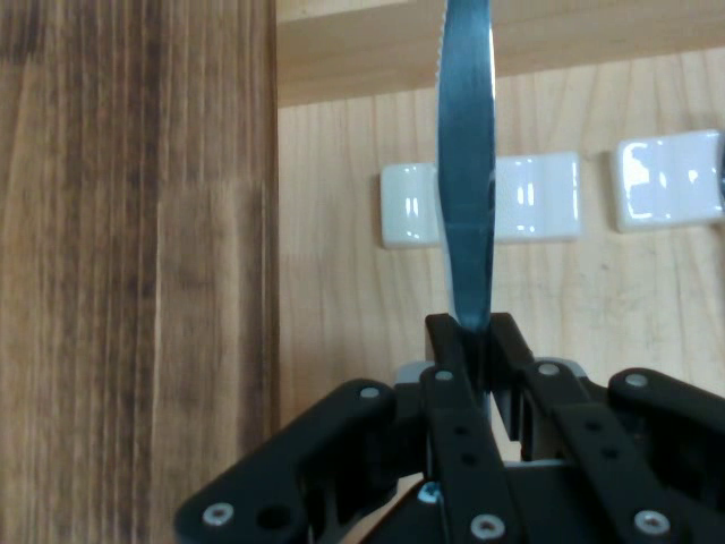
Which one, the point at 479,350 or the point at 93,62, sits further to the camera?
the point at 93,62

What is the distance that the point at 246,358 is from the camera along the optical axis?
27.4cm

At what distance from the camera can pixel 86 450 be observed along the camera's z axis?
28.3cm

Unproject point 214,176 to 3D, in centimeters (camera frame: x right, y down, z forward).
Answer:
(-6.3, -4.1, 29.3)

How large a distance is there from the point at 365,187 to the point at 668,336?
17.6 centimetres

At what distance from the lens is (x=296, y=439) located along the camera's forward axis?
126 millimetres

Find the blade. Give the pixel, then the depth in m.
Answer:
(467, 170), 0.177 m

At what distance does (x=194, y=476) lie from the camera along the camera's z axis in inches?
10.64

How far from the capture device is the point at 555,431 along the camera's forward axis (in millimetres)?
120

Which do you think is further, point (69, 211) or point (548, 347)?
point (548, 347)

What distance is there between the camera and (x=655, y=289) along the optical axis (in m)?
0.345

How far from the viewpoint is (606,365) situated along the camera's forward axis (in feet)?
1.131

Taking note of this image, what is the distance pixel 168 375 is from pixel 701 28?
304mm

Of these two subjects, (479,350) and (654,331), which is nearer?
(479,350)

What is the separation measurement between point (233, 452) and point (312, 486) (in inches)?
6.19

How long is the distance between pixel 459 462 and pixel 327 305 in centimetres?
27.6

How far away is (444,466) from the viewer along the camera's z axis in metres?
0.109

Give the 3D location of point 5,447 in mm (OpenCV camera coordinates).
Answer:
(-151, 75, 292)
